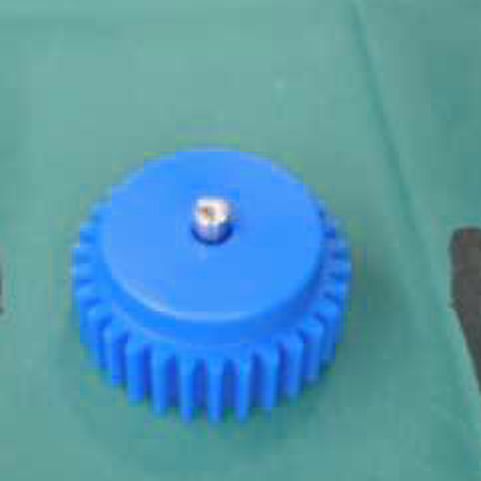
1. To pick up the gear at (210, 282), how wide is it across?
8.7 centimetres.
